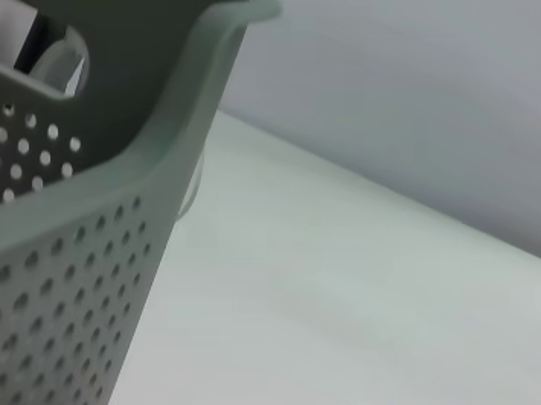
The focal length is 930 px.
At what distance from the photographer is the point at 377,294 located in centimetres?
59.4

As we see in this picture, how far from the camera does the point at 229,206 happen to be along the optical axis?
0.651 m

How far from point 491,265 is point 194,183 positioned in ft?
0.799

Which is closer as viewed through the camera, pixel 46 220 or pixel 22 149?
pixel 46 220

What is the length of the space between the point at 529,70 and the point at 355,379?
1.309ft

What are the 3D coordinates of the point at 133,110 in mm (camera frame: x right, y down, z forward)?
(-47, -31, 314)

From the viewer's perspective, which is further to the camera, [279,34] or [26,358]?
[279,34]

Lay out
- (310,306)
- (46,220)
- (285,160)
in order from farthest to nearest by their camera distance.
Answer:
(285,160) > (310,306) > (46,220)

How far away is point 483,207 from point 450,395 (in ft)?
1.141

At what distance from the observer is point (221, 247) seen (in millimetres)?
581

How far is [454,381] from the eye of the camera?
52.1 cm

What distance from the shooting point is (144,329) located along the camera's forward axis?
1.506ft

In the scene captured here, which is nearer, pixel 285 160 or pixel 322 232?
pixel 322 232

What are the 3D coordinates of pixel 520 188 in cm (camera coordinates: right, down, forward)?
(21.7, -1.3, 81.1)

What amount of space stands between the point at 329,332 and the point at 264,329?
4.5cm

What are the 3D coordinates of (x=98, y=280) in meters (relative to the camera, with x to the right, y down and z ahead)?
(-0.044, 0.020, 0.237)

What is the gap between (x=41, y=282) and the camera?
20.2 cm

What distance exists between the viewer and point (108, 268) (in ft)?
0.791

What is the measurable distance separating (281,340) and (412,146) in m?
0.374

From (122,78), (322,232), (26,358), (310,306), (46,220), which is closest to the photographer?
(46,220)

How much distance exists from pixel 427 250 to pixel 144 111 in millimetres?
431

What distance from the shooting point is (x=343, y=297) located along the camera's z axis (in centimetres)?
57.4

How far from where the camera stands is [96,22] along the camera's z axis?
0.313 metres
